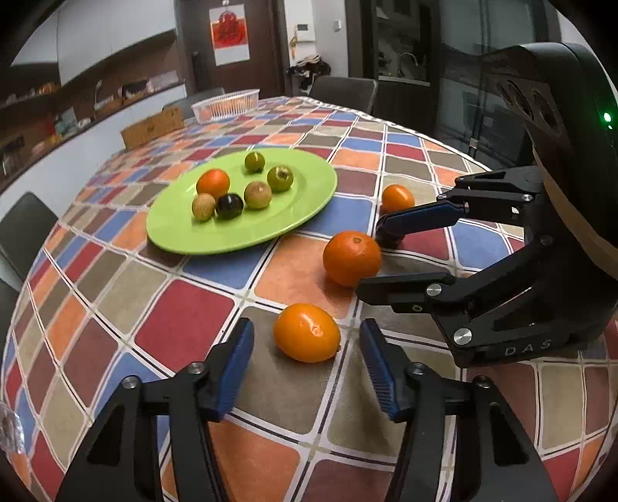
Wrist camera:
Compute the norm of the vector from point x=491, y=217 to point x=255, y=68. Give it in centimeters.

approximately 256.2 centimeters

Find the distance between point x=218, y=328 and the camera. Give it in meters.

approximately 0.151 meters

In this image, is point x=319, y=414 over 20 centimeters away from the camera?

no

